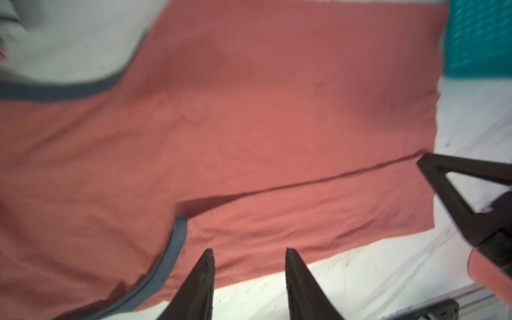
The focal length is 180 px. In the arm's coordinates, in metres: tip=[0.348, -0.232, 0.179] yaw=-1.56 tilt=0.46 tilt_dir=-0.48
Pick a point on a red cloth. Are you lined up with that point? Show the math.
Red cloth: at (281, 97)
Where the gripper would land: (228, 189)
Gap right in the image ≈ 0.075 m
Gap up in the image ≈ 0.118 m
Image right, in the arm's axes = (cos(yaw), sin(yaw)) = (cos(-1.56), sin(-1.56)) = (0.011, -1.000)
Image up, in the arm's axes = (-sin(yaw), cos(yaw)) = (1.000, 0.011)
Move = gap right × image right + gap up × image up = 0.075 × (0.011, -1.000) + 0.118 × (1.000, 0.011) = (0.119, -0.074) m
Goal = tip + move = (0.348, -0.232) + (0.119, -0.074) = (0.467, -0.306) m
Distance to move = √(0.119² + (-0.074)²) = 0.140 m
Lined up (within 0.02 m)? 0.140 ≥ 0.02, so no
